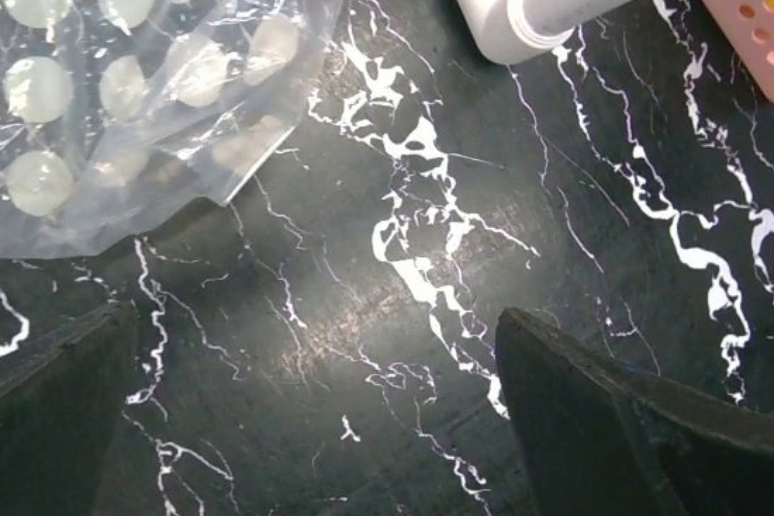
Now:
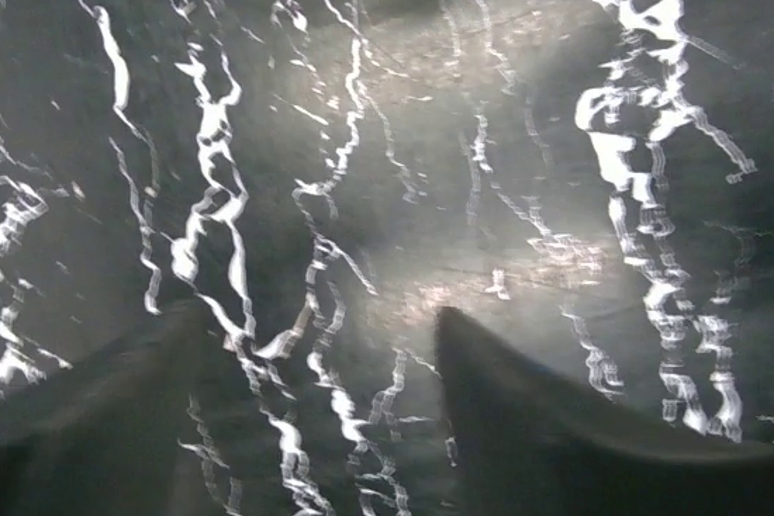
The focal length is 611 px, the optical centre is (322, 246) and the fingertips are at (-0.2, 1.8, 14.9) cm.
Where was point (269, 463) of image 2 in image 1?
out of view
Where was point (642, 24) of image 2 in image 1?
[406, 151]
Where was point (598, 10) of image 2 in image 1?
[364, 148]
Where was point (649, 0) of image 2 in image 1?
[405, 129]
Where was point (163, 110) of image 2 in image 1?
out of view
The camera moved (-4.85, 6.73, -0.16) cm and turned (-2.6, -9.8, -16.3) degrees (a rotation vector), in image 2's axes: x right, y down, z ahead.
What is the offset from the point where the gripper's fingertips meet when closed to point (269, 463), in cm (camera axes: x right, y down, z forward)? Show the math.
Same point in image 1: out of view, so can't triangulate
Depth ~ 32.4 cm
Right of the camera = (x - centre x) * depth / focal length = (269 - 322) * 32.4 / 611 = -2.8 cm
Down from the camera = (y - centre y) * depth / focal length = (463 - 246) * 32.4 / 611 = 11.5 cm
Offset = (right, down, depth) - fingertips = (-2.8, 11.5, 32.4) - (-0.2, 1.8, 14.9) = (-2.6, 9.7, 17.5) cm
Between the fingers? no
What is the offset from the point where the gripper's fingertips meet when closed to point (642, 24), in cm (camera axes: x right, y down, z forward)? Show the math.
Same point in image 1: (406, 151)
Lens distortion: small
With the camera's turn undone = (406, 151) rotated by (2.6, 9.8, 16.3) degrees = (545, 162)
Shift in y = 162 - 24 = 138 px
Pixels from centre = 162 - 246 = -84 px
Depth = (focal length * move down - pixels from centre * move ahead) / shift = (611 * 6.73 - (-84) * (-0.16)) / 138 = (4112.03 - 13.44) / 138 = 4098.59 / 138 = 29.7 cm
Right of the camera ~ 15.8 cm
Down from the camera ~ -10.9 cm
Offset = (right, down, depth) - fingertips = (15.8, -10.9, 29.7) - (-0.2, 1.8, 14.9) = (16.0, -12.7, 14.8) cm
Between the fingers? no
